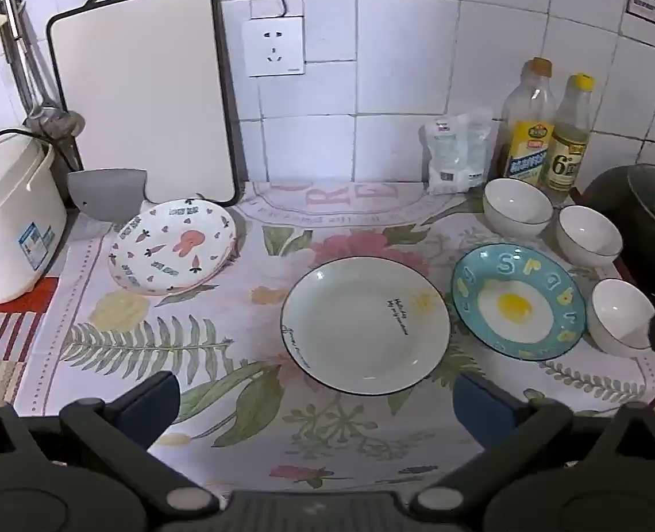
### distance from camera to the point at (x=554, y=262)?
22.8 inches

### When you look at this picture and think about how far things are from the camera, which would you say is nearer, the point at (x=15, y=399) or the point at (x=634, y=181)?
The point at (x=15, y=399)

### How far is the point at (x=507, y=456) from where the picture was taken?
2.8 inches

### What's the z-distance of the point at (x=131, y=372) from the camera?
19.5 inches

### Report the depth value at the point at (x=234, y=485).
16.1 inches

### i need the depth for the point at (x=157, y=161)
25.7 inches

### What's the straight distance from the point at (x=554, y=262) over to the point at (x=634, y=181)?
11.6 inches

